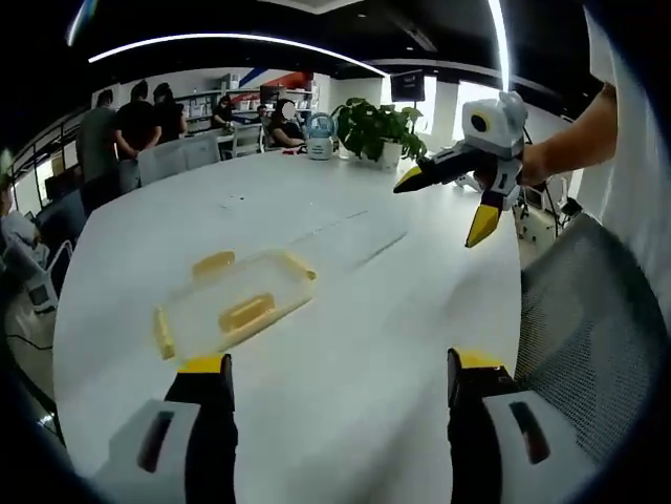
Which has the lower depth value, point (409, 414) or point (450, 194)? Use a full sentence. Between point (409, 414) and point (450, 194), the lens is nearest to point (409, 414).
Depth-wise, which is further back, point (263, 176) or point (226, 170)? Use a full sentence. Ranking point (263, 176) and point (226, 170) by depth, the farther comes out as point (226, 170).
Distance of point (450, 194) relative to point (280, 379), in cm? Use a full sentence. The actual distance between point (280, 379) and point (450, 194) is close to 69.3 centimetres.
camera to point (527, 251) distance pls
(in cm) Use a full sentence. The camera is separated from point (527, 251) by 216.9 centimetres.
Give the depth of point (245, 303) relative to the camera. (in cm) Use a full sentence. Point (245, 303) is at a depth of 18.7 centimetres.
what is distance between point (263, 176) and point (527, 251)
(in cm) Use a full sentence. As the crow flies, point (263, 176) to point (527, 251) is 314.4 centimetres.
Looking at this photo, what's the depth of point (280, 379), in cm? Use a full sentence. From the viewpoint of this photo, point (280, 379) is 16.4 centimetres away.
